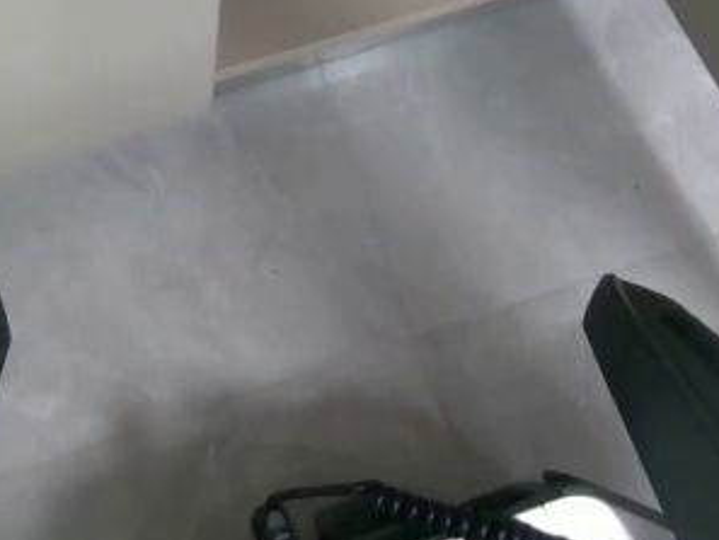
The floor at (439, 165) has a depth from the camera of 30 inches.
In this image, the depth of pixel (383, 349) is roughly 29 inches.
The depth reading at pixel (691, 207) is 32 inches.
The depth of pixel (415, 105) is 31 inches.
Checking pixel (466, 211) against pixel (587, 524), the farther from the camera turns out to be pixel (466, 211).
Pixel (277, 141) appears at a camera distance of 29 inches.
